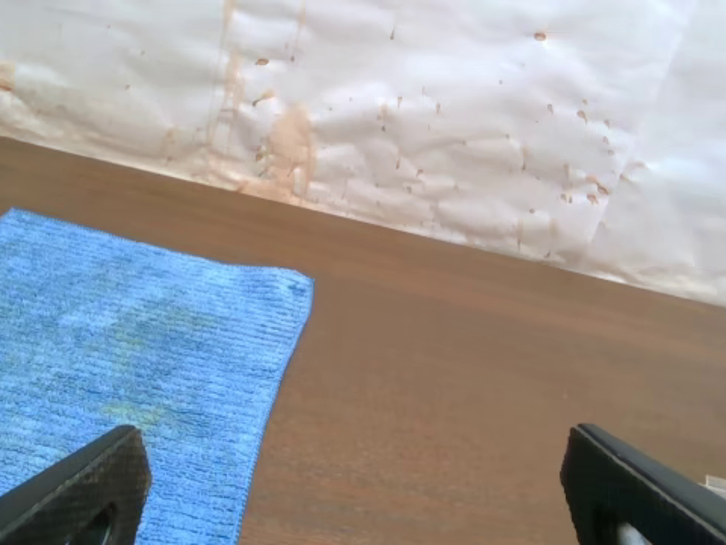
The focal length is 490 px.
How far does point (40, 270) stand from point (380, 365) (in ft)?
0.929

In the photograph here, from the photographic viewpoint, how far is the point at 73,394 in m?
0.290

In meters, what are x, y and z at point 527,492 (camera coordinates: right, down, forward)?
(0.104, 0.140, 0.315)

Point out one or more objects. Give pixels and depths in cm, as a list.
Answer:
- cloth (50, 364): 30.6 cm

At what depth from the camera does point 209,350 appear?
1.151 ft

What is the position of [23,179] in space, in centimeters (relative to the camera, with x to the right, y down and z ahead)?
(-36.2, -9.9, 50.5)

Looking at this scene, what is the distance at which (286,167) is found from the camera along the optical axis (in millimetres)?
598

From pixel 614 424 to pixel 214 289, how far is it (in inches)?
13.53

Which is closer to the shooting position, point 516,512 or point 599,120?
point 516,512

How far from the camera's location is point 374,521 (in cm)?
27.1

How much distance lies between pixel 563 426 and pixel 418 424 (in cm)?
12.0

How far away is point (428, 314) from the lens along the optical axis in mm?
467

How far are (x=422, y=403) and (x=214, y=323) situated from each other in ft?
0.558

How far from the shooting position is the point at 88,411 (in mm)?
283

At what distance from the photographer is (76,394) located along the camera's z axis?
29.1 centimetres

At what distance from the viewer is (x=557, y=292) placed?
22.40 inches

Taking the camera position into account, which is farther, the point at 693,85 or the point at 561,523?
the point at 693,85

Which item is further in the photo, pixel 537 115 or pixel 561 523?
pixel 537 115
